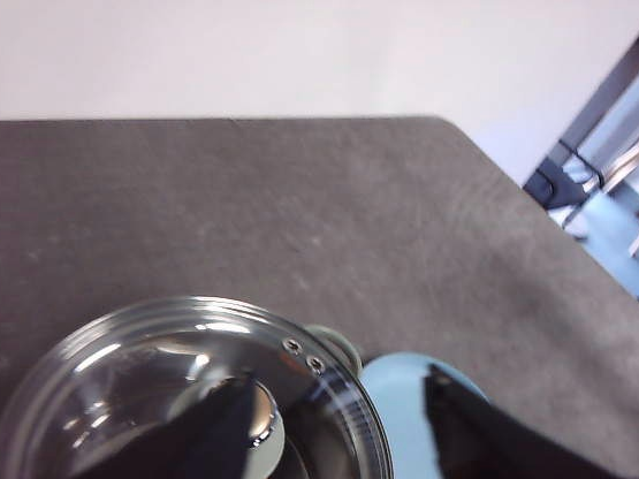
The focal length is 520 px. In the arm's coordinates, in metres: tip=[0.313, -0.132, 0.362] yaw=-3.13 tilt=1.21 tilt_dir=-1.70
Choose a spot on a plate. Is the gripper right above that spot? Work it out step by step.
Plate: pixel (408, 450)
Where the gripper would land: below the picture
Gap right in the picture: about 0.198 m
Gap up in the picture: about 0.198 m
Picture right, in the arm's axes = (cos(yaw), sin(yaw)) = (cos(-3.13), sin(-3.13)) = (-1.000, -0.012)
Picture up, in the arm's axes = (-sin(yaw), cos(yaw)) = (0.012, -1.000)
Move = gap right * picture right + gap up * picture up = 0.198 * (-1.000, -0.012) + 0.198 * (0.012, -1.000) = (-0.196, -0.200) m
New position = tip + move = (0.313, -0.132) + (-0.196, -0.200) = (0.117, -0.332) m
Length of the move = sqrt((-0.196)^2 + (-0.200)^2) = 0.280 m
Lined up (within 0.02 m)? 0.280 >= 0.02, so no
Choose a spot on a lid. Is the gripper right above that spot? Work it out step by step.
Lid: pixel (138, 381)
Where the gripper would land: below the picture
Gap right in the picture: about -0.069 m
Gap up in the picture: about 0.152 m
Picture right, in the arm's axes = (cos(yaw), sin(yaw)) = (cos(-3.13), sin(-3.13)) = (-1.000, -0.012)
Picture up, in the arm's axes = (-sin(yaw), cos(yaw)) = (0.012, -1.000)
Move = gap right * picture right + gap up * picture up = -0.069 * (-1.000, -0.012) + 0.152 * (0.012, -1.000) = (0.071, -0.151) m
New position = tip + move = (0.313, -0.132) + (0.071, -0.151) = (0.384, -0.283) m
Length of the move = sqrt(0.071^2 + (-0.151)^2) = 0.167 m
Lined up (within 0.02 m)? 0.167 >= 0.02, so no
